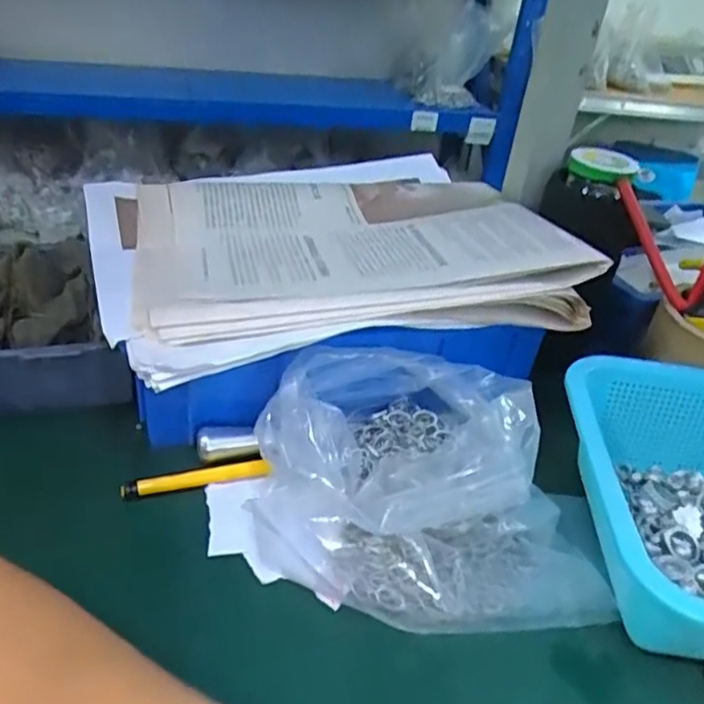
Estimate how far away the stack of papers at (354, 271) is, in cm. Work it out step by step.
Edge pixels: (101, 324), (610, 261)
True span ≈ 35.9 cm
Apparent span = sqrt((610 - 101)^2 + (324 - 261)^2) = 513 px
Focal length ≈ 640 px
Depth = focal length * true span / apparent span = 640 * 35.9 / 513 = 44.8 cm
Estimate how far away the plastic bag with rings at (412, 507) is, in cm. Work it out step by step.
Edge pixels: (258, 556), (586, 556)
True span ≈ 18.5 cm
Apparent span = 586 - 258 = 328 px
Depth = focal length * true span / apparent span = 640 * 18.5 / 328 = 36.1 cm
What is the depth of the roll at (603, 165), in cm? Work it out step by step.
Edge pixels: (567, 158), (638, 174)
True span ≈ 5.1 cm
Apparent span = sqrt((638 - 567)^2 + (174 - 158)^2) = 73 px
Depth = focal length * true span / apparent span = 640 * 5.1 / 73 = 44.7 cm
